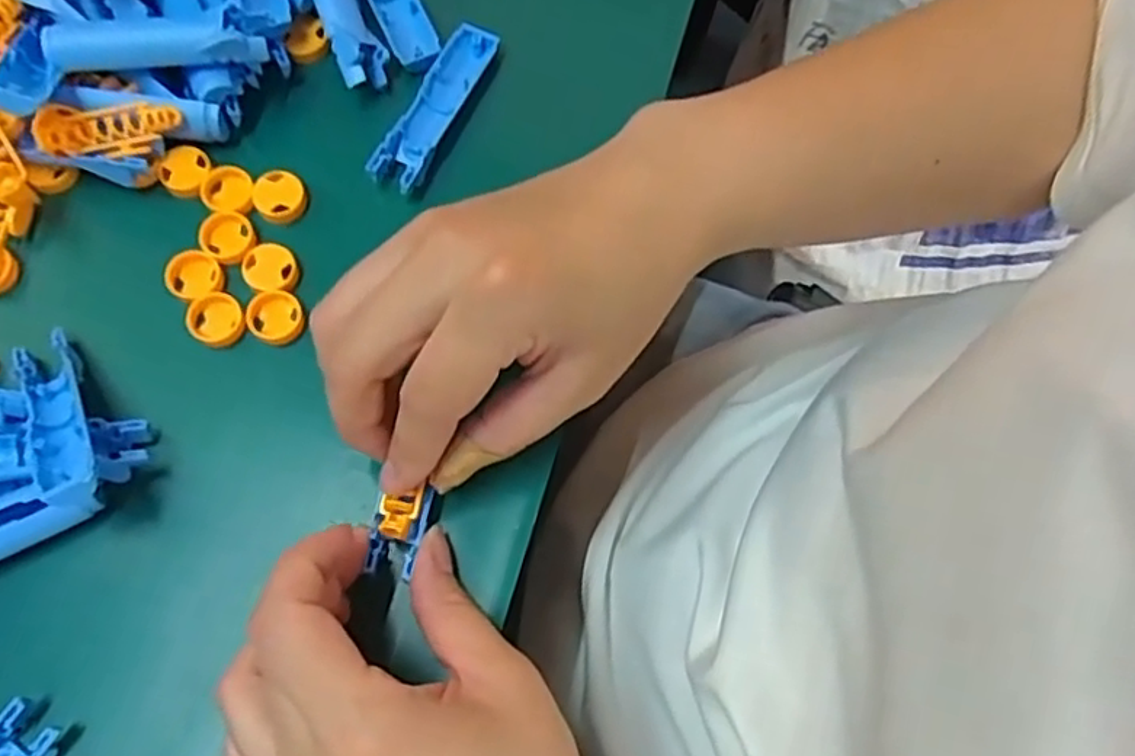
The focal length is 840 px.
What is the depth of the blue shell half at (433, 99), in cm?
33.2
